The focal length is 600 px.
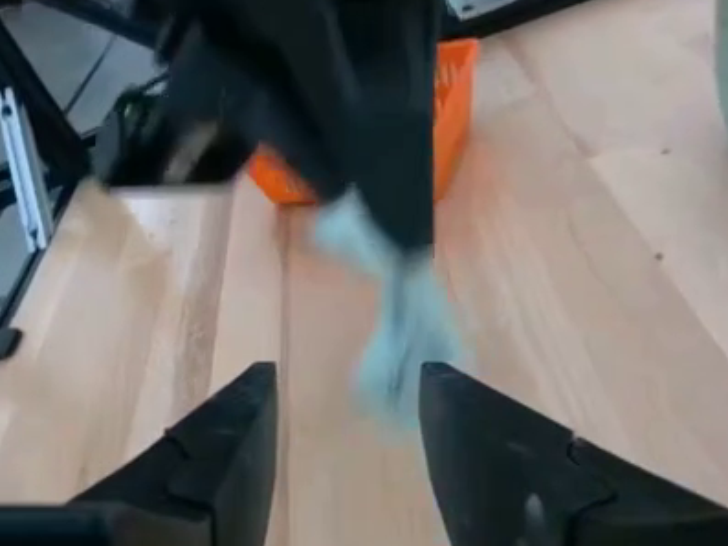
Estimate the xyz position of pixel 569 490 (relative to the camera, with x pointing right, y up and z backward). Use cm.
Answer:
(2.1, -2.3, -6.4)

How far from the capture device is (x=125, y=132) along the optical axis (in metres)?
0.177

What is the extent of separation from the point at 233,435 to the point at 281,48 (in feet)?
0.311

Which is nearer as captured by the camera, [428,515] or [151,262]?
[428,515]

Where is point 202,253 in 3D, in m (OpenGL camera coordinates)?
(-0.116, 0.014, -0.414)

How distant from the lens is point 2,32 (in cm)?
48.2

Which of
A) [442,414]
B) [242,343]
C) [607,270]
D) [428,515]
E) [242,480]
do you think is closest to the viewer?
[242,480]

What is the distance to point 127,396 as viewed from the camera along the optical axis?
0.329m

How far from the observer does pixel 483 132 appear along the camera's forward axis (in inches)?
16.57

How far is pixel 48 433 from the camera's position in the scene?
0.324 meters

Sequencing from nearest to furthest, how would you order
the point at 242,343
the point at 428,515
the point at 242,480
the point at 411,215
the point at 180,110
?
the point at 242,480 < the point at 411,215 < the point at 180,110 < the point at 428,515 < the point at 242,343

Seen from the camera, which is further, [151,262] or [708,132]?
[151,262]

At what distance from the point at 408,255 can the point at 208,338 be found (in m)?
0.240

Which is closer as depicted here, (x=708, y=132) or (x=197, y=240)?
(x=708, y=132)

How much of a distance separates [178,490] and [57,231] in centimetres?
52.0

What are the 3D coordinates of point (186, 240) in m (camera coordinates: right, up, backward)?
(-0.134, 0.024, -0.433)

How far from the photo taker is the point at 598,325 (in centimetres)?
28.1

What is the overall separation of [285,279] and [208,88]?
8.75 inches

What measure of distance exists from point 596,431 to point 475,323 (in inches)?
3.03

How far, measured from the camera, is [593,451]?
0.244 feet

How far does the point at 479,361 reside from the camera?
28.3cm

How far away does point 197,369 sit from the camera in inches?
12.99
